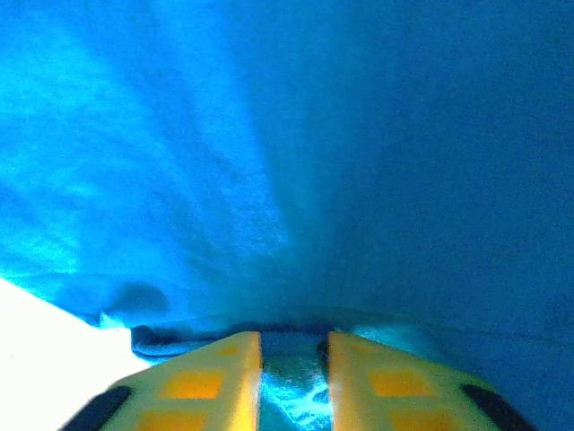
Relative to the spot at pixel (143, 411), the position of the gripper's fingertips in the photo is higher.
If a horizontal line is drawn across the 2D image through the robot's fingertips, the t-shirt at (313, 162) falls above it.
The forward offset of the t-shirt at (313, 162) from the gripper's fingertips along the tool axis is 0.4 inches.
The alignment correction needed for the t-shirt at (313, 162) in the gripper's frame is 0.2 inches to the right and 1.9 inches up.
